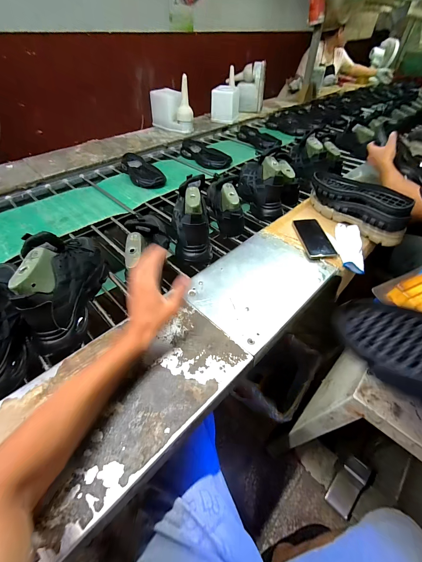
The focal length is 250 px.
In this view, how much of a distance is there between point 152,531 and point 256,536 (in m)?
0.615

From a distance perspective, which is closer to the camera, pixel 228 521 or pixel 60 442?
pixel 60 442

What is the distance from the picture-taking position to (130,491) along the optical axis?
1.077 feet

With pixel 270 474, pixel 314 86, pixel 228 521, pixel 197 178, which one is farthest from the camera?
pixel 314 86

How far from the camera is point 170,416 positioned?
38.4 cm

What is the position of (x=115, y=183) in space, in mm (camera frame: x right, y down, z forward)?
(-393, -404, 1026)

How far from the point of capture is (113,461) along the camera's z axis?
0.344 metres

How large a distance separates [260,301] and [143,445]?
1.124ft

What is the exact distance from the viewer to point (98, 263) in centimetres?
60.9

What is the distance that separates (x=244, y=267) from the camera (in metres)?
0.623

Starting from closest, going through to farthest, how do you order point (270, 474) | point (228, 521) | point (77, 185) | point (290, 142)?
point (228, 521) < point (270, 474) < point (77, 185) < point (290, 142)

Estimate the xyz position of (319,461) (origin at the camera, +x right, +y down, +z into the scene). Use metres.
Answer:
(0.394, 0.655, 0.902)

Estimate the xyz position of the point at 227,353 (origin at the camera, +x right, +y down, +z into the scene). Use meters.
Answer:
(0.030, 0.134, 0.461)

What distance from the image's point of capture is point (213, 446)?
1.718 ft

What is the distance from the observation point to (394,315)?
35.2cm

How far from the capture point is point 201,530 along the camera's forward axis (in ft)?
1.280

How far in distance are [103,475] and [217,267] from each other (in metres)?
0.443

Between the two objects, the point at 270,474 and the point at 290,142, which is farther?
the point at 290,142

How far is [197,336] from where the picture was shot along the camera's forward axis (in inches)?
19.11

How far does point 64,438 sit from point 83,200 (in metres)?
0.828

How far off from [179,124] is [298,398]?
141.5 centimetres

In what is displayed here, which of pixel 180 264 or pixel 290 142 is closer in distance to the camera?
pixel 180 264

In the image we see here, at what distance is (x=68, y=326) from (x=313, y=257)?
1.915 ft
